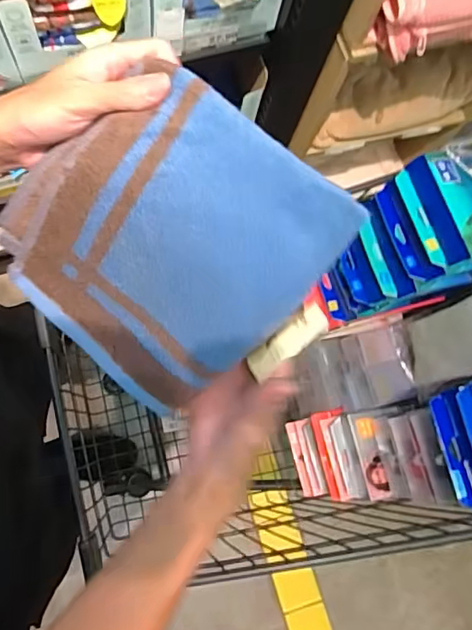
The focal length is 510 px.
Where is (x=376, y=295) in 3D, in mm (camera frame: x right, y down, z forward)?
(177, -32, 693)

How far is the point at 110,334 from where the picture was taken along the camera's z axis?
0.342 meters

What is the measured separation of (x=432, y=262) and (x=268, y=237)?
37.9cm

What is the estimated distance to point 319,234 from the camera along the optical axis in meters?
0.296

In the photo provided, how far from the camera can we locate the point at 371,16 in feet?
2.476

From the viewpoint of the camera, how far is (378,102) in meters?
1.069

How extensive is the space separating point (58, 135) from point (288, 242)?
0.155m

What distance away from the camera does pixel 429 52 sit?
1.089 m

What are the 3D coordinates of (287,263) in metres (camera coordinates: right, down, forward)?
(0.027, -0.032, 0.299)

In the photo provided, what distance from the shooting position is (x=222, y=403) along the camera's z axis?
37.3cm

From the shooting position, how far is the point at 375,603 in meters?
1.500

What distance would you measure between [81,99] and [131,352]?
164mm

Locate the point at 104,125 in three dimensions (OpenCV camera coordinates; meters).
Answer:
(-0.083, -0.119, 0.300)

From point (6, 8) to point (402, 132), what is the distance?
87.3 centimetres

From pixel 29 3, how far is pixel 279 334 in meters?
0.557

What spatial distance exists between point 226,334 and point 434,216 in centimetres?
40.4

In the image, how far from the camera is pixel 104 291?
32.8 cm

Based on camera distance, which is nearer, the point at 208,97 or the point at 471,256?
the point at 208,97

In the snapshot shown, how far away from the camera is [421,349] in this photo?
2.598 ft
